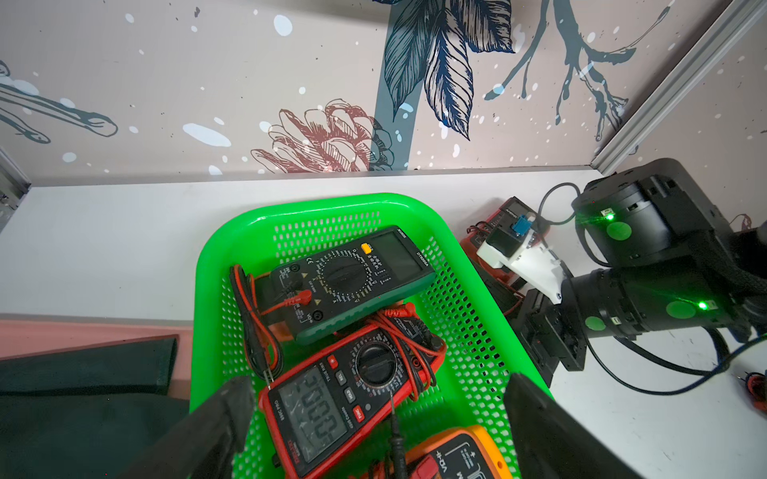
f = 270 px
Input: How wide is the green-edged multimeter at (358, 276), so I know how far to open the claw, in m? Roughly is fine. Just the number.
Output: 0.08
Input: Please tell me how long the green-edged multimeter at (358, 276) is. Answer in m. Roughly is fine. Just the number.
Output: 0.18
